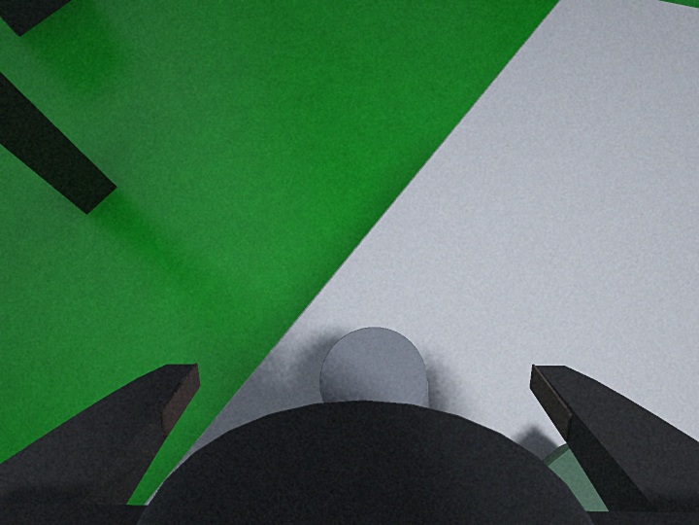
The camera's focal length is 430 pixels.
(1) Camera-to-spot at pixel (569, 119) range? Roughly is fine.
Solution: Roughly 0.3 meters.
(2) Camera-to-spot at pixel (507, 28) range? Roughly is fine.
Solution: Roughly 1.6 meters.
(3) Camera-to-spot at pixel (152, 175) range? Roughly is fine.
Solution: Roughly 1.6 meters.
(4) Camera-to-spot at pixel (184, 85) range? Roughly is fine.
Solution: Roughly 1.8 meters.
